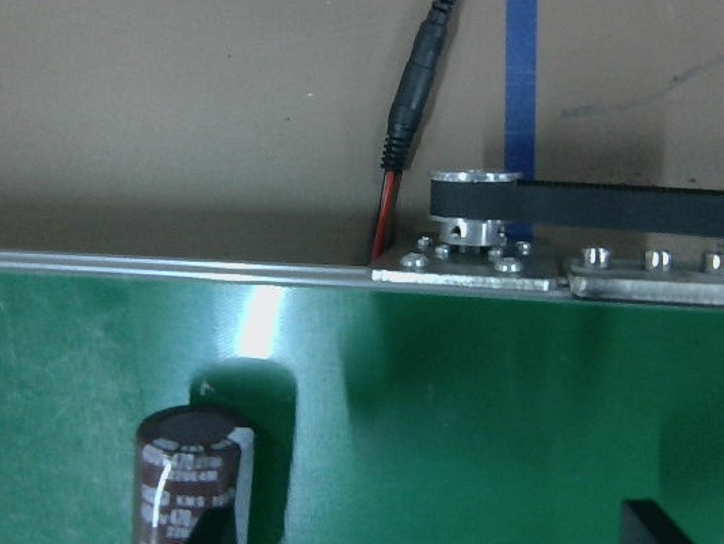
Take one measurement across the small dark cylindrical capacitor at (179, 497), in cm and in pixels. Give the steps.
Real size ≈ 2.9 cm
Opposite edges: (134, 497), (248, 499)
Size in pixels = √((248 − 134)² + (499 − 497)²) = 114 px
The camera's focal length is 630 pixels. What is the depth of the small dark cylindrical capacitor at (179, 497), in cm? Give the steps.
Distance from the camera = focal length × real size ÷ size in pixels = 630 × 2.9 ÷ 114 = 16.0 cm
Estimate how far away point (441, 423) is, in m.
0.166
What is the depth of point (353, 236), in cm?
23.0
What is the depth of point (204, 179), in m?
0.237
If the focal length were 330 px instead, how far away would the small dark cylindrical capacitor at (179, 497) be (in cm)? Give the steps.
Distance from the camera = focal length × real size ÷ size in pixels = 330 × 2.9 ÷ 114 = 8.4 cm
